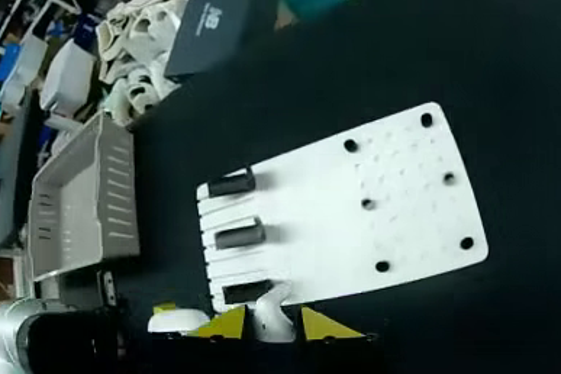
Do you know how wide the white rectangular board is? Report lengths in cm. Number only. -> 15.6
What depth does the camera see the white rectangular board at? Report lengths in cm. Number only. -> 27.0
